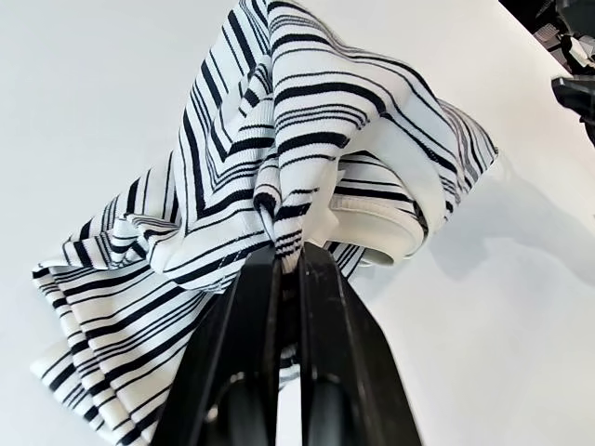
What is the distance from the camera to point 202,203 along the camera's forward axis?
13.1 centimetres

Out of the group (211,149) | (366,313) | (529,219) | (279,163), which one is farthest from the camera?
(529,219)

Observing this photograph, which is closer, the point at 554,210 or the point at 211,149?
the point at 211,149

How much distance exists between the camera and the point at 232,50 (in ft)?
0.447

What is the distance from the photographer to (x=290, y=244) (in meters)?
0.081

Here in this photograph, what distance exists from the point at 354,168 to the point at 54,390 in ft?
0.496

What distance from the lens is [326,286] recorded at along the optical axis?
0.223 ft

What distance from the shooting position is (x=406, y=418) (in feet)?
0.167

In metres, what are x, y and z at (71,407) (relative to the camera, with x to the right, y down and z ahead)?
(-0.090, 0.067, 0.110)

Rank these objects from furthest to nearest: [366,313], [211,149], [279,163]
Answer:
[211,149] > [279,163] > [366,313]

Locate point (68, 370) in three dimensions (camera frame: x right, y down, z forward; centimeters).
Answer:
(-9.4, 5.3, 11.3)

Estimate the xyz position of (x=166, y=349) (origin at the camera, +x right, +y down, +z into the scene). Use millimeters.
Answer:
(-58, 49, 123)

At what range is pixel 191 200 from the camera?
135mm

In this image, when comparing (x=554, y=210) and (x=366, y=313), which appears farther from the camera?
(x=554, y=210)

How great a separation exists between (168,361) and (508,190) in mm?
324

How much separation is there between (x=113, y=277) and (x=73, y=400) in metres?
0.050

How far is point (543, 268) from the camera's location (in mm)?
252

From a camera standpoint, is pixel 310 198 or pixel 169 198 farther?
pixel 169 198

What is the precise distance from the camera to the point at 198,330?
0.204 feet

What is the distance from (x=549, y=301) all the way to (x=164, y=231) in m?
0.299

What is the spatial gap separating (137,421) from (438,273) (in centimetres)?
19.7

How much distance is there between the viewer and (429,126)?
12.5 cm

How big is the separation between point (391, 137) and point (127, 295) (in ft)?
0.445
